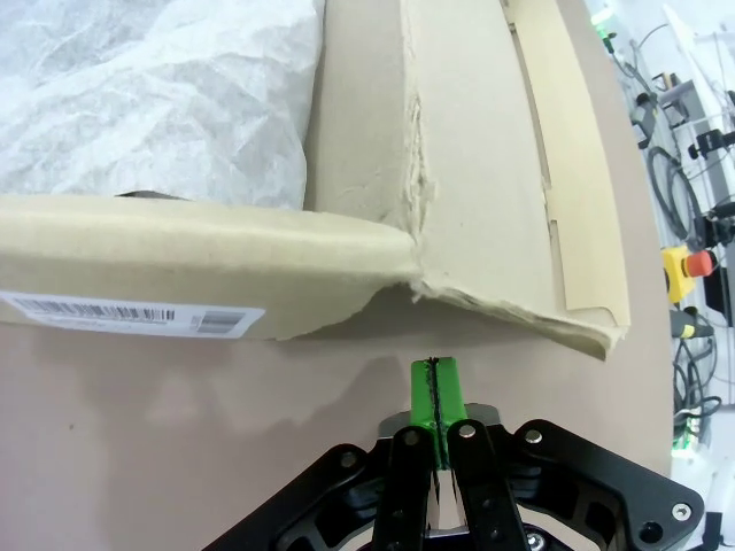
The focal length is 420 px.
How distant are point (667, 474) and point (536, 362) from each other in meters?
0.24

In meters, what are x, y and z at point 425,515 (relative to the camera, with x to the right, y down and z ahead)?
(0.012, 0.051, 0.080)

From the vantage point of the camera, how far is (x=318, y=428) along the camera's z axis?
16.8cm

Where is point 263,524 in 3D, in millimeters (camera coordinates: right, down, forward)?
(-23, 53, 79)

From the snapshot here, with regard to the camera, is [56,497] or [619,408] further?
[619,408]

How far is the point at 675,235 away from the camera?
631 mm

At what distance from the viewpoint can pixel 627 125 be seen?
347 mm

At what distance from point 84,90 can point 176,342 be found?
105 mm

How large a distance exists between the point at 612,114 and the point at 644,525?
392 millimetres

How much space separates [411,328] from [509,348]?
6.5cm

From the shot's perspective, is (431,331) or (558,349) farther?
(558,349)

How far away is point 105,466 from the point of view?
0.13 metres

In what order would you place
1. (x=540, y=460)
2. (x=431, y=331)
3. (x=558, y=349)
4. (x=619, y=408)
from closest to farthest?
(x=540, y=460)
(x=431, y=331)
(x=558, y=349)
(x=619, y=408)

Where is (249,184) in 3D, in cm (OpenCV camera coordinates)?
(-2.5, -2.1, 8.5)

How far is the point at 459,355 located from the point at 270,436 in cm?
10.1

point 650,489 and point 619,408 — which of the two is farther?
point 619,408

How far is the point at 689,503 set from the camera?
0.06m

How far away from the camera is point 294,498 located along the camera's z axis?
87 millimetres

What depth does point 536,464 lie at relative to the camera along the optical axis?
0.301 ft

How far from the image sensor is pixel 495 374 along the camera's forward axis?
21.4cm

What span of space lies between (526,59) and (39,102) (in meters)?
0.31

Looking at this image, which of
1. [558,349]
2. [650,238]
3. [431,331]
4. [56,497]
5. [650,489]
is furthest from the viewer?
[650,238]

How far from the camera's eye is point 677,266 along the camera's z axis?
0.50 metres
